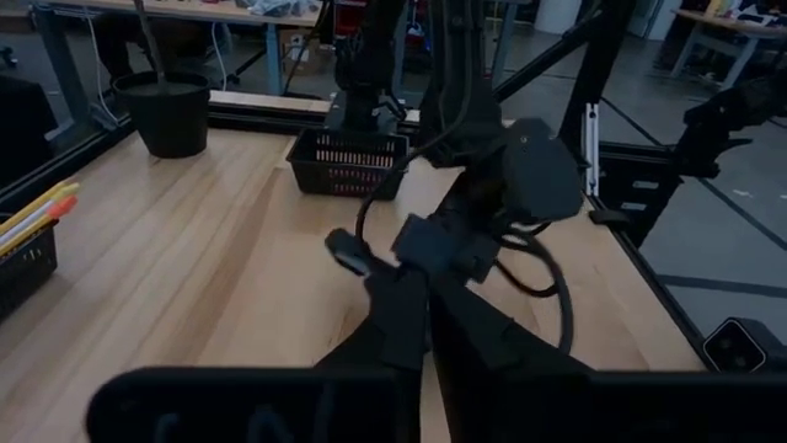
Question: The pen at (62,207) on the left side of the tool?
Answer: yes

Question: How far is the pen at (62,207) beyond where the jaws currently end, along the gripper axis?
Answer: roughly 24.5 cm

